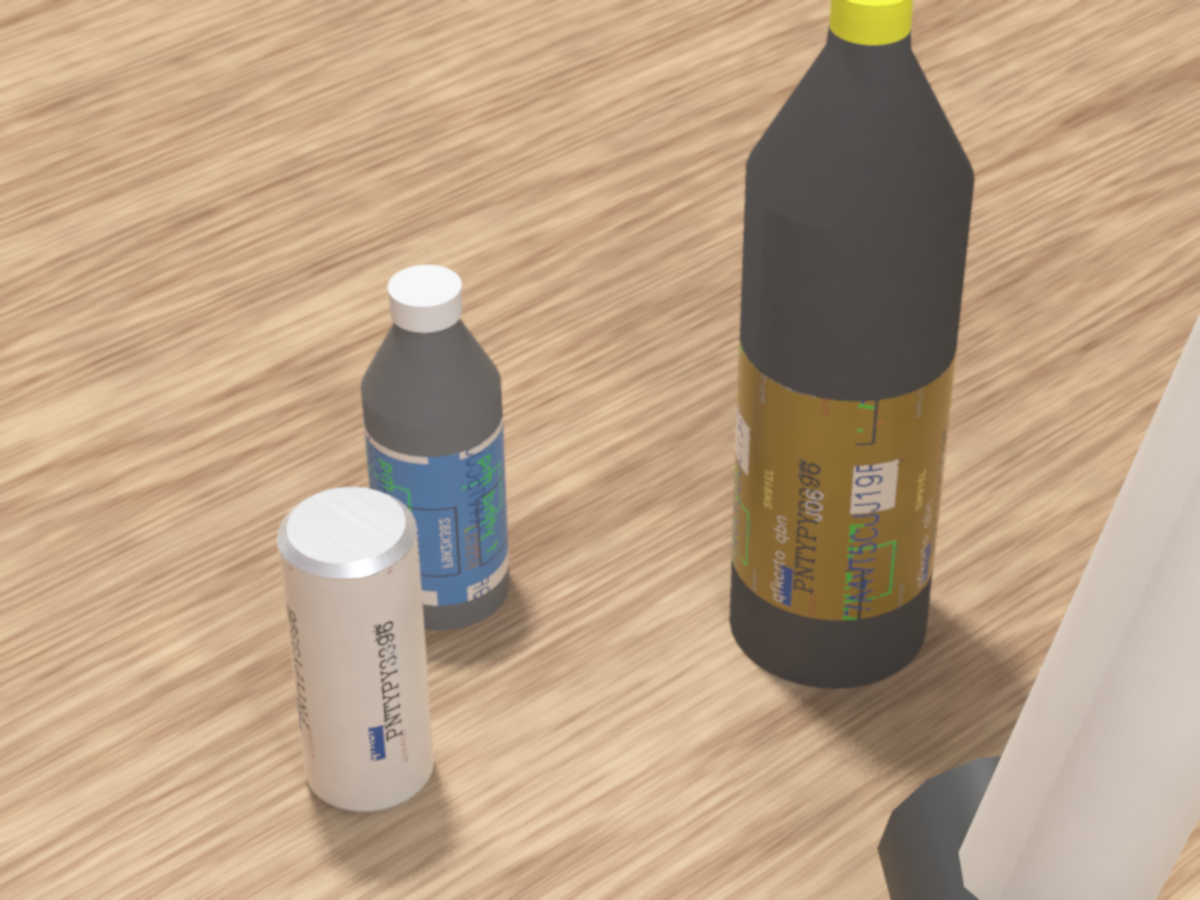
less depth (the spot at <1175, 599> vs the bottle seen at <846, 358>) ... the spot at <1175, 599>
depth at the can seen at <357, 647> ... 34.9 inches
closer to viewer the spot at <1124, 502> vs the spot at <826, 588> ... the spot at <1124, 502>
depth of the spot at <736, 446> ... 38.3 inches
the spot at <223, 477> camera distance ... 44.1 inches
